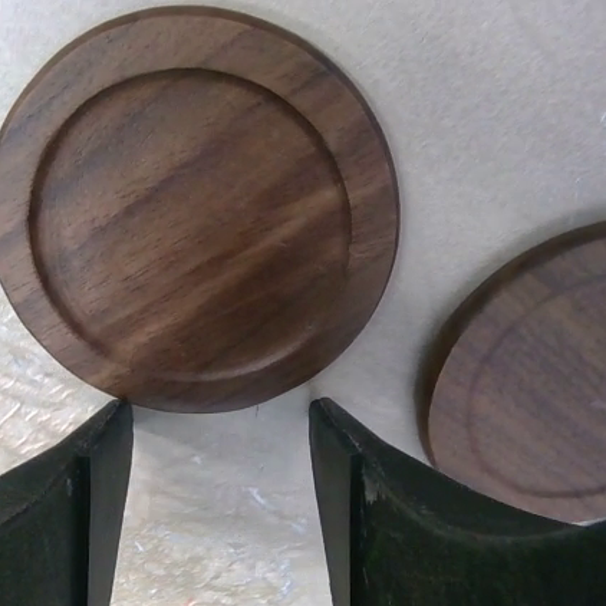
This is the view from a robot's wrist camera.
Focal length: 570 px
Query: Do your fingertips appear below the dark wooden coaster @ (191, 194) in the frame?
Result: yes
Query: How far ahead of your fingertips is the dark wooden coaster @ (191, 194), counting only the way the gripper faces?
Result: 19 mm
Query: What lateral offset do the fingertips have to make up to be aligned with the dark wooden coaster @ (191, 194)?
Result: 6 mm left
